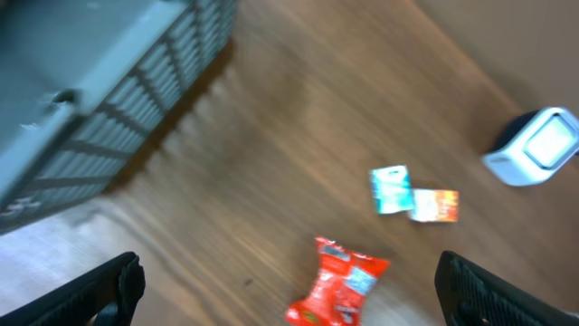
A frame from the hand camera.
Say the move that gets the fingers lined up with the red bag at (x=350, y=271). No need to be exact. 0.09m to the right, 0.26m down
How far forward is the red bag at (x=350, y=271), measured from the fingertips along where the gripper points? No need to be exact. 0.25m
